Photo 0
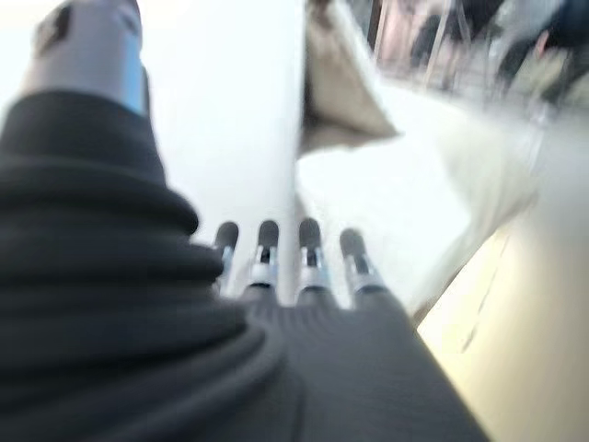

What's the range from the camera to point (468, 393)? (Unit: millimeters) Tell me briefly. Point (468, 393) is at a depth of 575 millimeters.
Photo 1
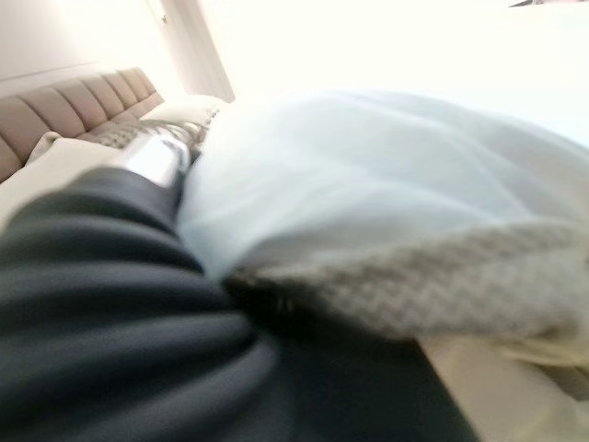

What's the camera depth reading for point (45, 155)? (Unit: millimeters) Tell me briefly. From the lens, point (45, 155) is about 857 millimeters away.
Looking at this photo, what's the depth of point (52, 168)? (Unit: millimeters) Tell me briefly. From the lens, point (52, 168) is about 794 millimeters away.
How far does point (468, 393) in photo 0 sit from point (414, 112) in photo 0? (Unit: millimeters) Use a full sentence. The vector from point (414, 112) in photo 0 to point (468, 393) in photo 0 has a length of 703 millimeters.
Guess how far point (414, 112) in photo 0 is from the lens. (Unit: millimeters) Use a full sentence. The distance from the camera to point (414, 112) in photo 0 is 784 millimeters.
